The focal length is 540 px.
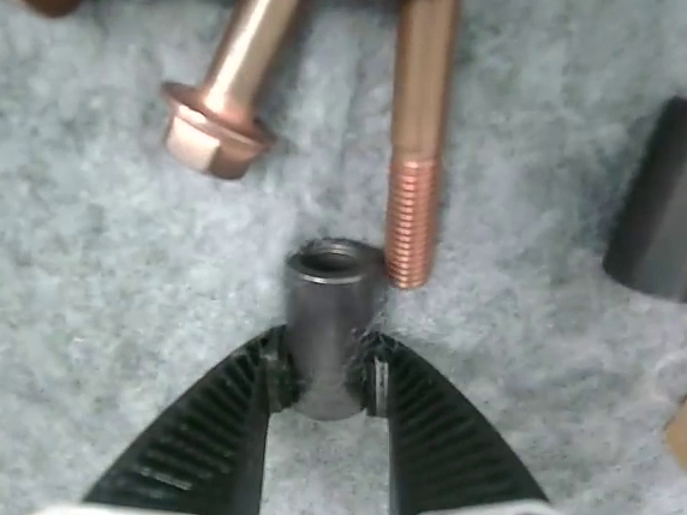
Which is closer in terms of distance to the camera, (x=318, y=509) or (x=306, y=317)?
(x=306, y=317)

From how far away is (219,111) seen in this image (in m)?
0.088

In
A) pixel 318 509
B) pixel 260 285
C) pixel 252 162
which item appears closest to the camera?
pixel 252 162

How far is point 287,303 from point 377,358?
2.2 centimetres

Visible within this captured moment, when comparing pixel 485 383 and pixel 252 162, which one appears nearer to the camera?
pixel 252 162

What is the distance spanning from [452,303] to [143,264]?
6.6cm

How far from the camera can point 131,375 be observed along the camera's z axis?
0.122m

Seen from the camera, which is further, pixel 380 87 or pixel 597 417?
pixel 597 417

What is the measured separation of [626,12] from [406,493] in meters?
0.090

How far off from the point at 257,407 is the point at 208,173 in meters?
0.045

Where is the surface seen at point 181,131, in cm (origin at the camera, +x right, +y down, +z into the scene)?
(-2.6, -2.0, 8.8)

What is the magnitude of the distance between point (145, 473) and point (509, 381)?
8.1cm

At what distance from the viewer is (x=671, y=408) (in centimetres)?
12.9

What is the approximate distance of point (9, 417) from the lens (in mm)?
127

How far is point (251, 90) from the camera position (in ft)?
0.293

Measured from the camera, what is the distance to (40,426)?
5.02 inches

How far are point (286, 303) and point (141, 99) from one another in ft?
0.154

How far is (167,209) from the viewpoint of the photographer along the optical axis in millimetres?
108

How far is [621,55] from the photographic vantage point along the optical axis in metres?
0.098

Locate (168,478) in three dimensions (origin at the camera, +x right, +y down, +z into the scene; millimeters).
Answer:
(-27, 34, 83)

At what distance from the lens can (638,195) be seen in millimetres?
103

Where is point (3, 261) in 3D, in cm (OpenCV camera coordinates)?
(-6.9, 0.1, 11.2)

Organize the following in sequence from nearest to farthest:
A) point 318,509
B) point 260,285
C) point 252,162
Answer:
point 252,162
point 260,285
point 318,509
